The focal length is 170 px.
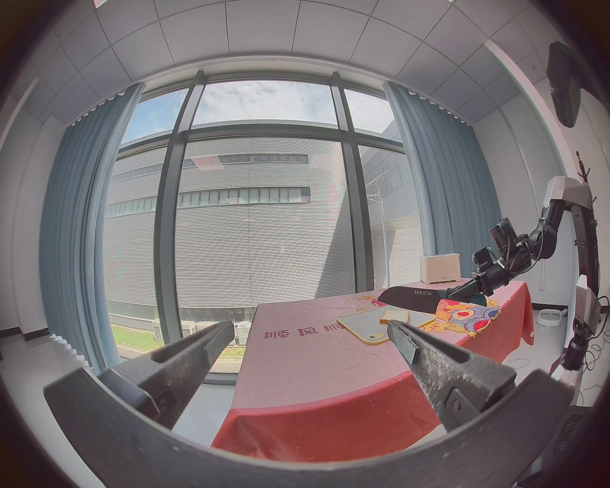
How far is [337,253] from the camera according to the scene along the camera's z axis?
128.7cm

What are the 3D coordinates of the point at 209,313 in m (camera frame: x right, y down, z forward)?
(-0.716, 0.526, 1.086)

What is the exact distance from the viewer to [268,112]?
1.247 m

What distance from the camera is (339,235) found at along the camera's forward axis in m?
1.299

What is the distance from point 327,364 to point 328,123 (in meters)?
1.747

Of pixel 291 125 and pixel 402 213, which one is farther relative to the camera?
pixel 402 213

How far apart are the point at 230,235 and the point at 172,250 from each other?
1.528 feet

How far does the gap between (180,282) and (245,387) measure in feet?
3.943

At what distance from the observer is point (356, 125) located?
1380 millimetres

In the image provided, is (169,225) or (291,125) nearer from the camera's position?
(169,225)

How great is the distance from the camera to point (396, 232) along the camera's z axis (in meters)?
1.365

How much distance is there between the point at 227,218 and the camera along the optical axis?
1150mm

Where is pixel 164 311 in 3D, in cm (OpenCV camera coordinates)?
(-93.9, 45.3, 85.8)

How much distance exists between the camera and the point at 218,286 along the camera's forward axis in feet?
3.653

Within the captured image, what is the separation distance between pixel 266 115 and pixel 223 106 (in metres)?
0.450

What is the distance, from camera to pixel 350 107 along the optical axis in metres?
1.391

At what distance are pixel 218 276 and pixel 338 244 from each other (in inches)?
37.14

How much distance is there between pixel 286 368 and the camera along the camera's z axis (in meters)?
0.264

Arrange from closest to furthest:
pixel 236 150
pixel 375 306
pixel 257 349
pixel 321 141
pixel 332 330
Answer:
pixel 257 349 → pixel 332 330 → pixel 375 306 → pixel 236 150 → pixel 321 141

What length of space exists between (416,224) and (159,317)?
2.239 metres

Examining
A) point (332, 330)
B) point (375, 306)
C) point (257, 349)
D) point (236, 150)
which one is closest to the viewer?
point (257, 349)

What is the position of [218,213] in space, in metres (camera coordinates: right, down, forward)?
(-0.639, -0.223, 1.140)

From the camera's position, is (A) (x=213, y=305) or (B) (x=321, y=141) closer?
(A) (x=213, y=305)
